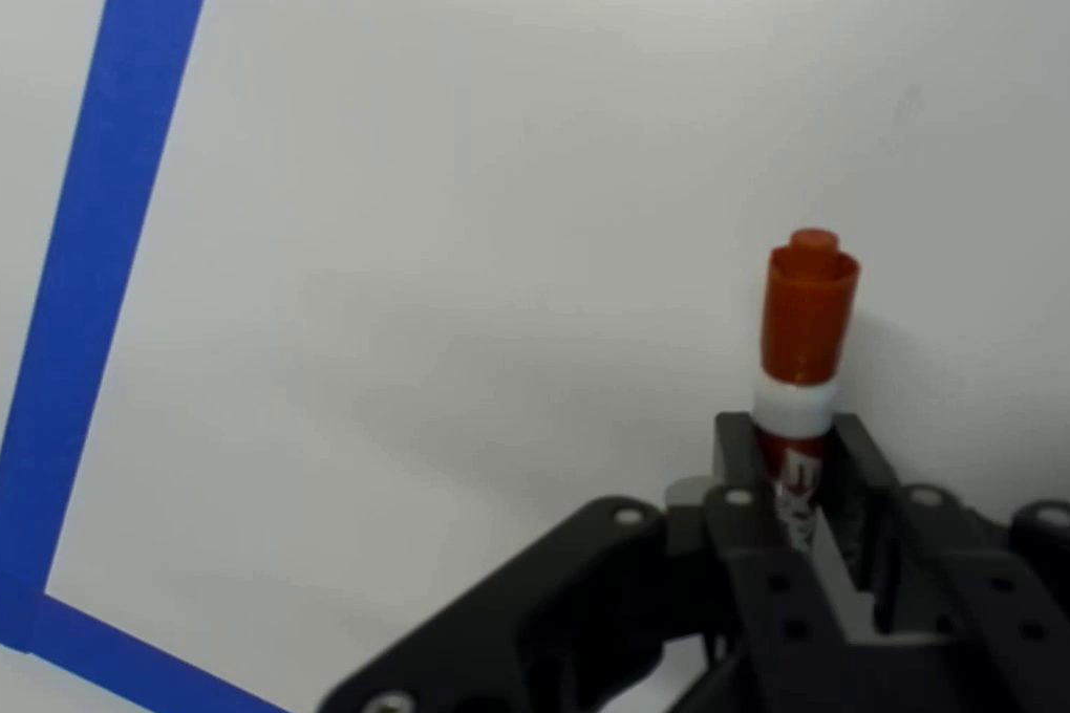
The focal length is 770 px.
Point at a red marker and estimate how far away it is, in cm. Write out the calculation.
Pixel: (813, 271)
Edge pixels: (759, 380), (835, 393)
Span in pixels = sqrt((835 - 759)^2 + (393 - 380)^2) = 77 px
Real span ≈ 1.6 cm
Depth = focal length * real span / span in pixels = 770 * 1.6 / 77 = 16.0 cm
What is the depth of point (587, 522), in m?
0.12
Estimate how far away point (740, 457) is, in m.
0.15
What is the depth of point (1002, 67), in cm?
16.5
